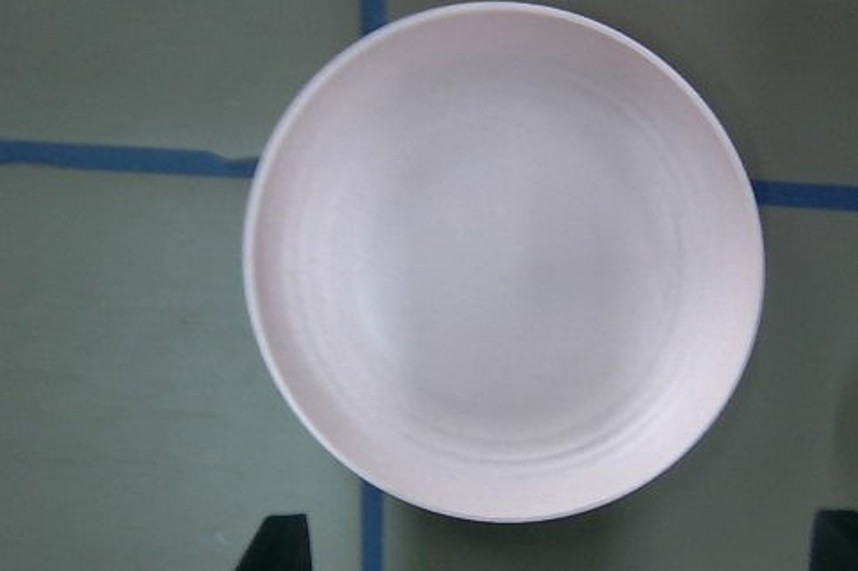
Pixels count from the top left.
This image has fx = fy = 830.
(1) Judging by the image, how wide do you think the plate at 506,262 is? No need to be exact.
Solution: around 8 inches
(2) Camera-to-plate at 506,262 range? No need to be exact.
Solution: around 13 inches
